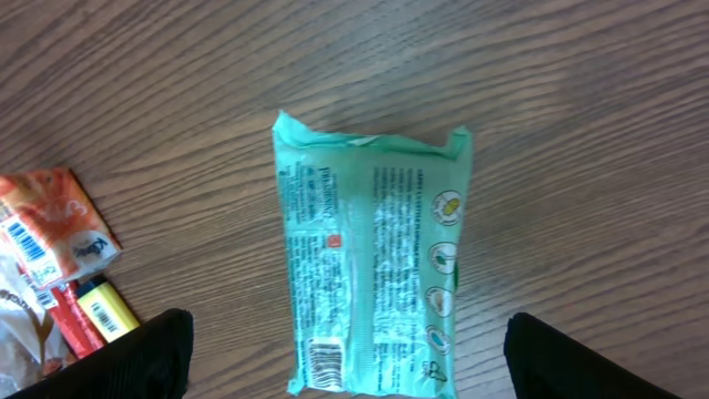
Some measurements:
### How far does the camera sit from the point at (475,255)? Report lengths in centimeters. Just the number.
24.5

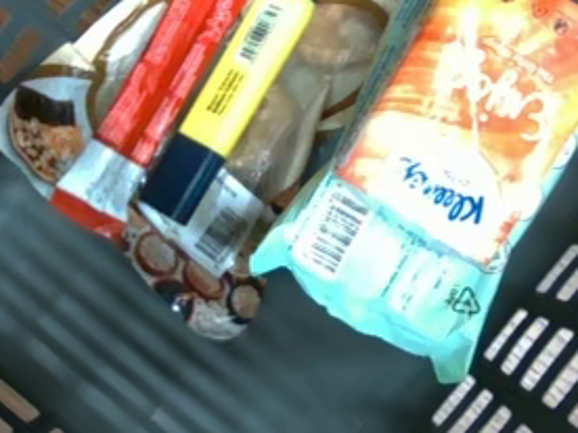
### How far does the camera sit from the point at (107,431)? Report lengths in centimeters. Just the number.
32.6

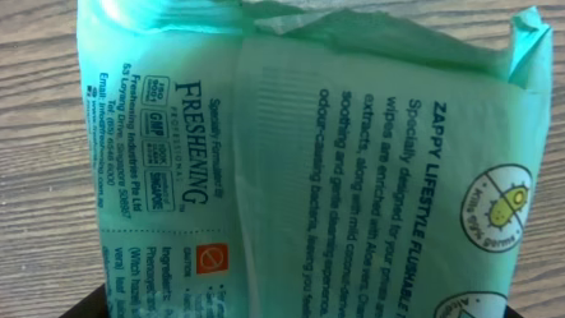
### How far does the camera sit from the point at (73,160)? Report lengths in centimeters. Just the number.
21.6

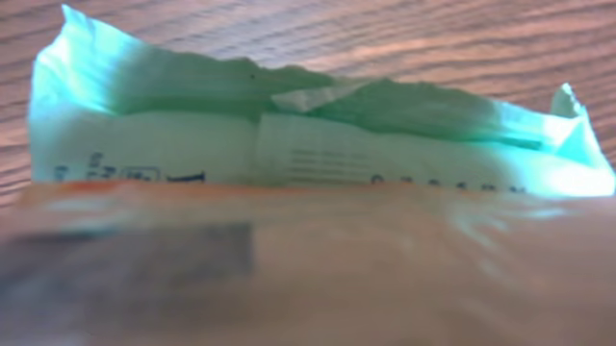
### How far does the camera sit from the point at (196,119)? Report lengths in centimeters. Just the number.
13.0

